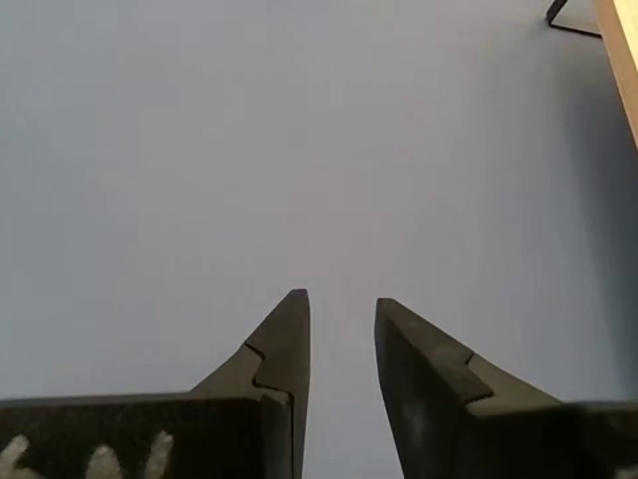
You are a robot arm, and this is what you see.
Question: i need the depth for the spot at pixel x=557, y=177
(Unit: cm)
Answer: about 23.2 cm

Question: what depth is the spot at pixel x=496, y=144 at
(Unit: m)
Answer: about 0.235 m

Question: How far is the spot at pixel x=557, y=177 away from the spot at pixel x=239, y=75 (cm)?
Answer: about 17.8 cm

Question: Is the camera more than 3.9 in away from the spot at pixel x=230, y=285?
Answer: yes

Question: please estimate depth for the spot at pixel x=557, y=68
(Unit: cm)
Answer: about 27.2 cm

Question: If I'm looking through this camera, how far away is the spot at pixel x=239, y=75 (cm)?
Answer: about 22.5 cm

